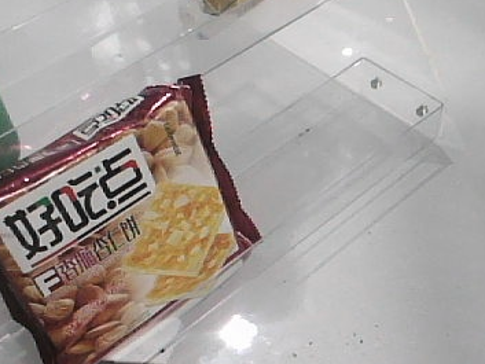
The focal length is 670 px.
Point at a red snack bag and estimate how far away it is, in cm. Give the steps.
Location: (114, 225)
Edges: (3, 295), (221, 162)
Apparent size = sqrt((221 - 3)^2 + (295 - 162)^2) = 255 px
Actual size: about 13.7 cm
Depth = focal length * actual size / apparent size = 670 * 13.7 / 255 = 36.0 cm
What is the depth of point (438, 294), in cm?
41.9
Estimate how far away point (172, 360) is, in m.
0.40
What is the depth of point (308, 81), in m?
0.55
